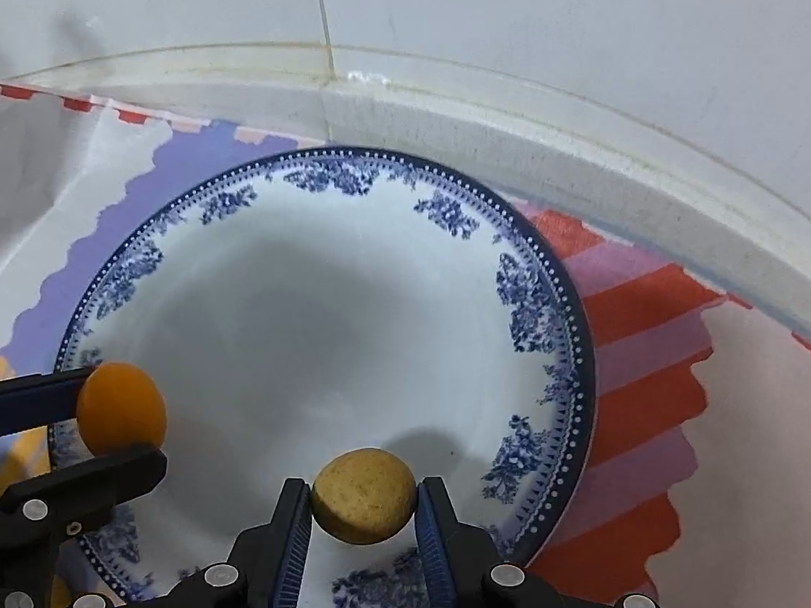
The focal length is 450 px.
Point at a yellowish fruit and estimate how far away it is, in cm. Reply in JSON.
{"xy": [363, 494], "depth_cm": 10.8}
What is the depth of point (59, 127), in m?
0.225
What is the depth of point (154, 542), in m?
0.134
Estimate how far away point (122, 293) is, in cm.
18.2
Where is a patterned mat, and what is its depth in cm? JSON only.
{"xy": [634, 394], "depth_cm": 14.7}
